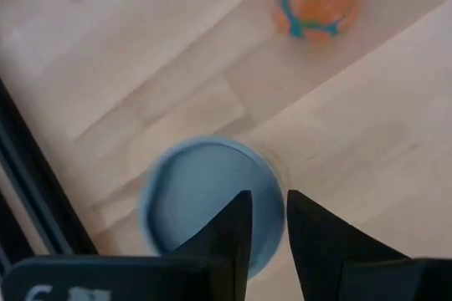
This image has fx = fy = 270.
**Would a gripper moving from the orange can at (315,16) to the black frame rail at (25,200) need to go leftward in the frame?**
yes

**If I crop a thin strip at a time from the left side, which of the black frame rail at (25,200) or the orange can at (315,16) stays in the picture longer?**
the orange can

